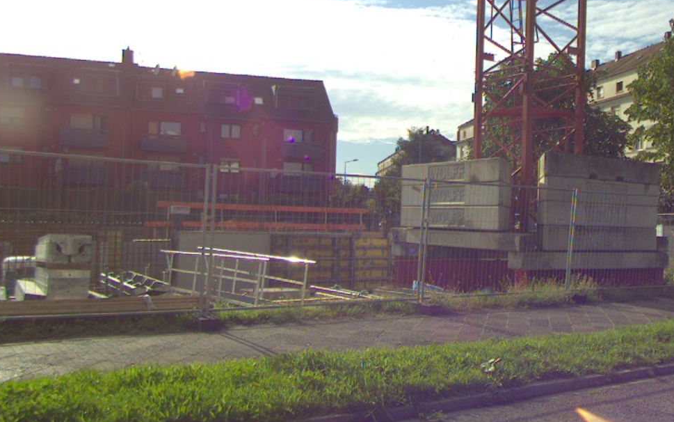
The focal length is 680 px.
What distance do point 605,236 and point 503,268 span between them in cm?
310

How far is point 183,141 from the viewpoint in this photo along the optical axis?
57558mm

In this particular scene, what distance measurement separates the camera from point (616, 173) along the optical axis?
15.9 m

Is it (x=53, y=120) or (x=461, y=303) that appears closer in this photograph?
(x=461, y=303)

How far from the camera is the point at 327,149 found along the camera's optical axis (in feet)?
208

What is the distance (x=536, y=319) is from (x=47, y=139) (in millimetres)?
51798

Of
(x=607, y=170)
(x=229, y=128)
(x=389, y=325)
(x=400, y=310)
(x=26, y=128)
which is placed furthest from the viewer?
(x=229, y=128)

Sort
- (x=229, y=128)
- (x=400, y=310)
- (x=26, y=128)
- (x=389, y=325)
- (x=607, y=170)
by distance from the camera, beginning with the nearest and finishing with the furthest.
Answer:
1. (x=389, y=325)
2. (x=400, y=310)
3. (x=607, y=170)
4. (x=26, y=128)
5. (x=229, y=128)

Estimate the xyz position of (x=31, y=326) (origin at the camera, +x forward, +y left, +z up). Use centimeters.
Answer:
(805, 348, -127)

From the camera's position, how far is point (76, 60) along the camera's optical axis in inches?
2349

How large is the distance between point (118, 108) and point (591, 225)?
47.1 meters

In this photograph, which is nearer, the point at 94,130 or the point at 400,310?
the point at 400,310

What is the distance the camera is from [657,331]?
846 centimetres

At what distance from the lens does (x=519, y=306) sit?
11046 mm

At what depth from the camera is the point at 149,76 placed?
57162 millimetres

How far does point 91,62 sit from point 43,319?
183 feet

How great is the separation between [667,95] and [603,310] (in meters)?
15.8

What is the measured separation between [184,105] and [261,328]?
166 ft

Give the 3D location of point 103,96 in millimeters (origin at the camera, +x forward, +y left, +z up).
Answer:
(54804, 18155, 8629)

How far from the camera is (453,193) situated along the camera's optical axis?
16.2 metres

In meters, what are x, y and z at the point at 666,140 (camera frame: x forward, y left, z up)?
(23.70, -11.68, 2.40)

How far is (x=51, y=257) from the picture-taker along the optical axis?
35.3 ft

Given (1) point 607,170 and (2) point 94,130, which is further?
(2) point 94,130
